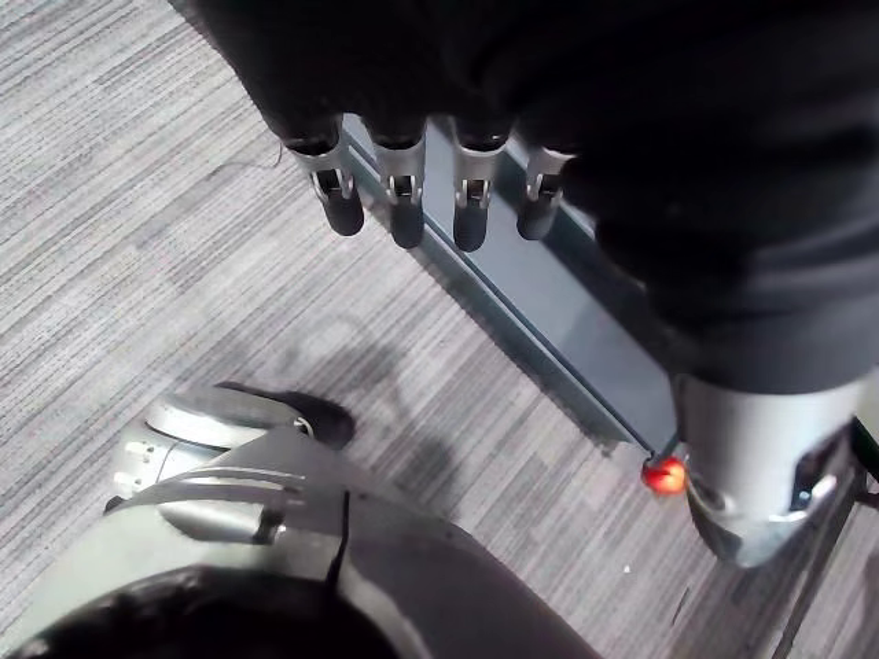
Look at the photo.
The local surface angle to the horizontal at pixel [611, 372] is 6°.
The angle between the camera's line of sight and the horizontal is 76°.
